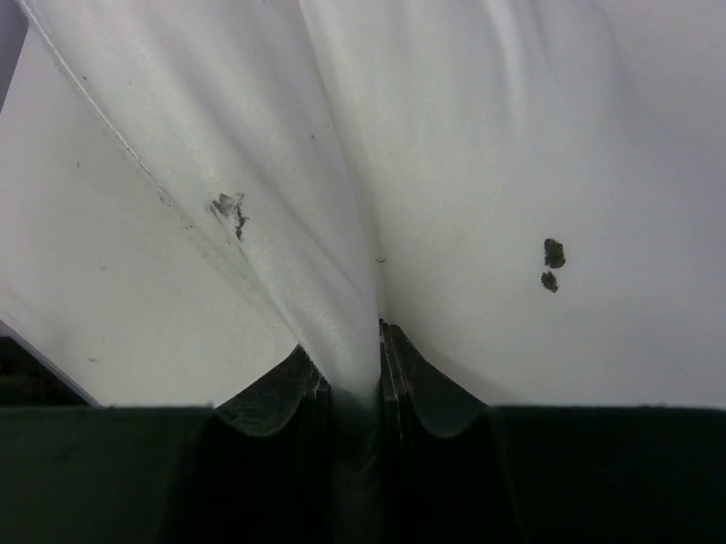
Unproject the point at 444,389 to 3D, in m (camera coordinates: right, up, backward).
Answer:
(0.016, -0.023, -0.087)

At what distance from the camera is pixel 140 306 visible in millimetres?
477

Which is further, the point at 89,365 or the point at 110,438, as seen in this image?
the point at 89,365

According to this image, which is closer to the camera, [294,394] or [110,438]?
[110,438]

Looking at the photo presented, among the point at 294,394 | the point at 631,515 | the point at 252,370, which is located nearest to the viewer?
the point at 631,515

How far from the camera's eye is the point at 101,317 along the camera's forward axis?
0.50 m

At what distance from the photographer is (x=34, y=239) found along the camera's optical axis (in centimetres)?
55.3

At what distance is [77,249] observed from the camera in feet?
1.71

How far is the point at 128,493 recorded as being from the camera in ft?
0.09

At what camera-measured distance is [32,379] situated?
0.51m

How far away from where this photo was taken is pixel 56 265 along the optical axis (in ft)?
1.75

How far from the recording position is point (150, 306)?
47.2cm

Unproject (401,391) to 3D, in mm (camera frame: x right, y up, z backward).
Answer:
(8, -24, -87)

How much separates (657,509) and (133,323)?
1.725 feet

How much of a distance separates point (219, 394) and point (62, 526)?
1.430 ft

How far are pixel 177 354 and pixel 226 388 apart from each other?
0.07 metres
